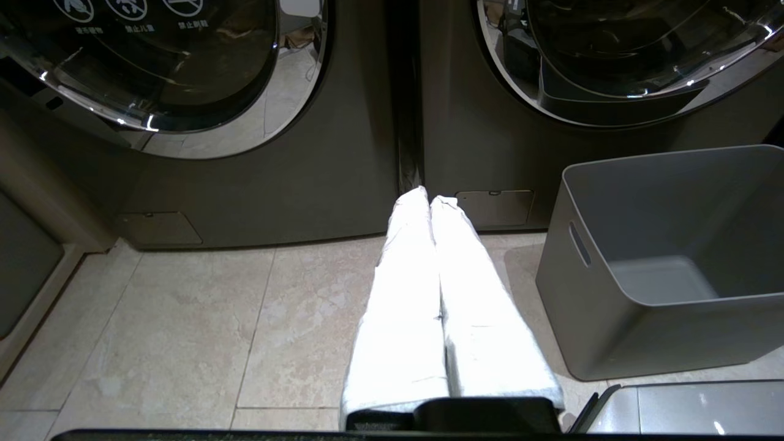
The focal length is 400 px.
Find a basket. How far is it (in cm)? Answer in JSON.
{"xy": [588, 305], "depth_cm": 60.8}
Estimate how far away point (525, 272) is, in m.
0.886
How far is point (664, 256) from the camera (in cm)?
85.1
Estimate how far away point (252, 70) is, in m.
0.620
